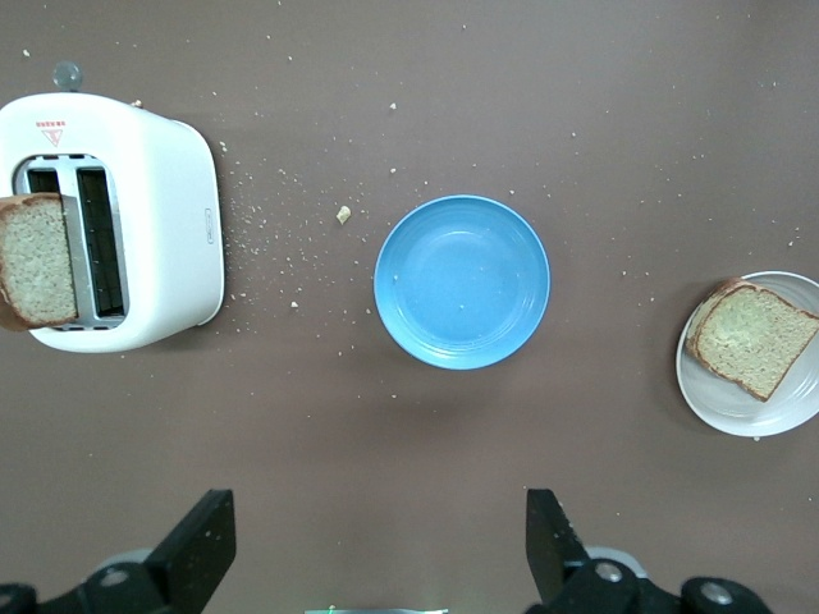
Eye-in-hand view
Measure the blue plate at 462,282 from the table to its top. Around 0.8 inches.
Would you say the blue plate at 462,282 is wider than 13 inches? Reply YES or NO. NO.
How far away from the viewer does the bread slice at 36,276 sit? Around 15.4 inches.
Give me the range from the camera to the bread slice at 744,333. Around 21.7 inches.
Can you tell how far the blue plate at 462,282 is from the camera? Around 22.7 inches.
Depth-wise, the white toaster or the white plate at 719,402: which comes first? The white toaster.
